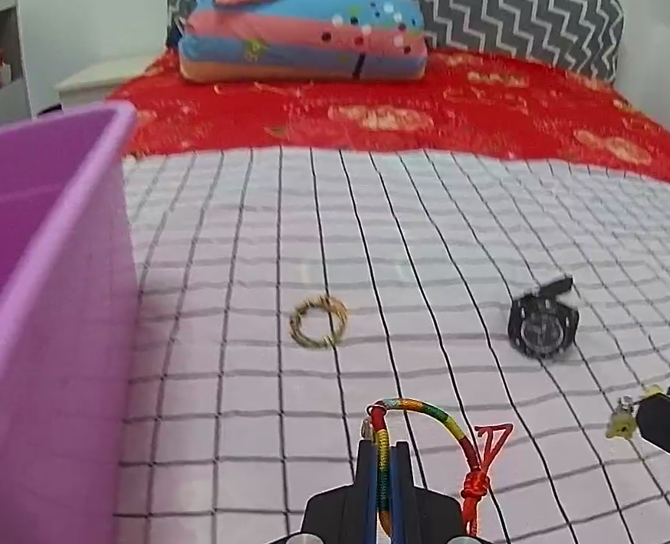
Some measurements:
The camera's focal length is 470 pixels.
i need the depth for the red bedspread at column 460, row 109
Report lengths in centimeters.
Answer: 105.0
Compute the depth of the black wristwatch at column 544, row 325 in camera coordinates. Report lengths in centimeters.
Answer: 38.7
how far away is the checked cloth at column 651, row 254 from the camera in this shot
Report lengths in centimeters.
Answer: 56.1
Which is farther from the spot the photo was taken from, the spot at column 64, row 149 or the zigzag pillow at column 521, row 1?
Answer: zigzag pillow at column 521, row 1
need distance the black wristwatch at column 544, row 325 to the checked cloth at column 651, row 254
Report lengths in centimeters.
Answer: 32.4
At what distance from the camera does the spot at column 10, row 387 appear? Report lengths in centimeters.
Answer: 14.1
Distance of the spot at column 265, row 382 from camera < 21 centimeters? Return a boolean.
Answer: False
